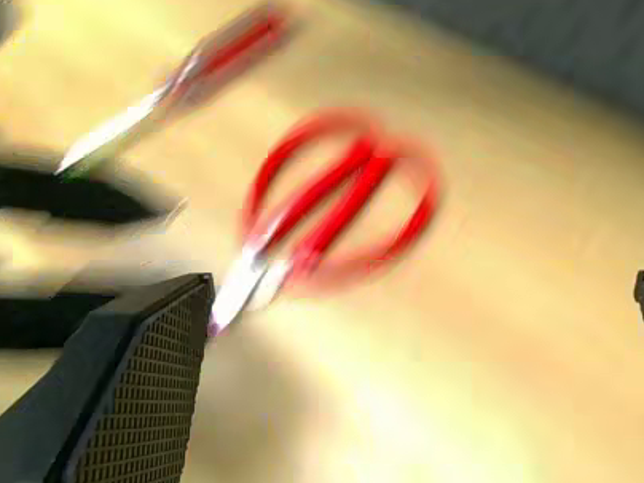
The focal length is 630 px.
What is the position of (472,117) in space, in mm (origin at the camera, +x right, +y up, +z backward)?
(77, 64, -316)

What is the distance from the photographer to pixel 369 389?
252 millimetres

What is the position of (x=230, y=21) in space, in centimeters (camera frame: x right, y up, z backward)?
(-5.8, 14.1, -40.5)

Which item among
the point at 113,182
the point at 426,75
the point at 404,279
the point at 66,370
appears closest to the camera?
the point at 66,370

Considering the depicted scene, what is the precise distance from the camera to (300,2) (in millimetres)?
401

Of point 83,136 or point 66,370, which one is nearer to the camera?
point 66,370

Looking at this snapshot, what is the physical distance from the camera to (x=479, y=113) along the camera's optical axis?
317 mm

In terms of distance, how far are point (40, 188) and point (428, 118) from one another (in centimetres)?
19.1

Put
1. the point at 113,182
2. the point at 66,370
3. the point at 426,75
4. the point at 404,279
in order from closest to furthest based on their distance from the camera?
the point at 66,370 → the point at 113,182 → the point at 404,279 → the point at 426,75

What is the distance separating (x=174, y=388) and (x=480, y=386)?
17.9 centimetres

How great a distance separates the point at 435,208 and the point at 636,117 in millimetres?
107

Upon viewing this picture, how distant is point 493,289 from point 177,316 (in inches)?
7.82

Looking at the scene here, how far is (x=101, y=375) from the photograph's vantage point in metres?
0.068

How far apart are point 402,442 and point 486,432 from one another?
0.032 m

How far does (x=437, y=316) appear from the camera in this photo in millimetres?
263

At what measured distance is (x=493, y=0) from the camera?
320mm

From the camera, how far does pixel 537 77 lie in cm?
32.1

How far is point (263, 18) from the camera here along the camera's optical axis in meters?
0.394

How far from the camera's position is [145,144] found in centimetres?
35.9

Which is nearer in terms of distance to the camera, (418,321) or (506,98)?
(418,321)

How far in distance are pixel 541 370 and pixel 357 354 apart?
0.073 metres

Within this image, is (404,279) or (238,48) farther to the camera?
(238,48)

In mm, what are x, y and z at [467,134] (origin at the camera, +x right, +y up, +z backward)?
(73, 54, -312)
